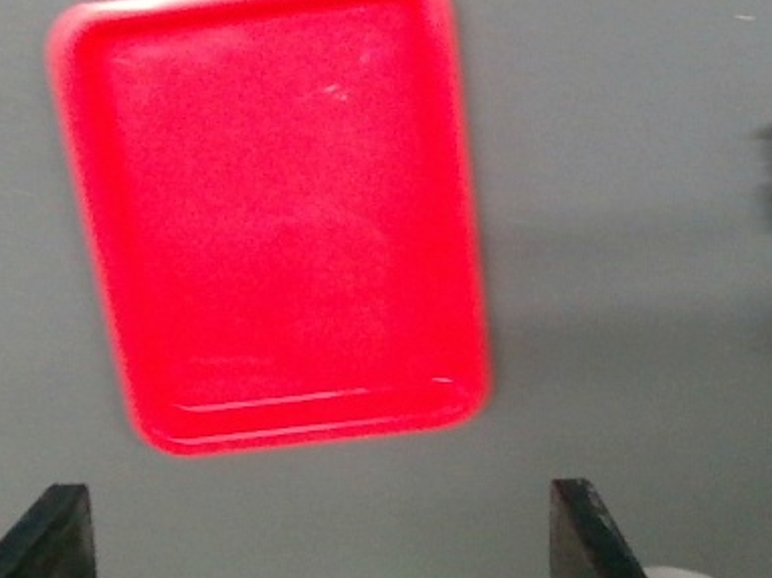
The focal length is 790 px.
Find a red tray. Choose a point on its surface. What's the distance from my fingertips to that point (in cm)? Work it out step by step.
Where the fingertips would meet: at (324, 533), depth ~ 16.4 cm
Red tray: at (267, 138), depth ~ 55.9 cm
Ahead = object depth - fingertip depth = 55.9 - 16.4 = 39.5 cm
Right of the fingertips ~ -6.5 cm
Down from the fingertips ~ -13.2 cm
Distance = sqrt(ahead**2 + right**2 + down**2) = sqrt(39.5**2 + (-6.5)**2 + (-13.2)**2) = 42.2 cm
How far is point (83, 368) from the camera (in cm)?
60.7
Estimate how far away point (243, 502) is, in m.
0.635
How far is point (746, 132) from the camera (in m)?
0.555
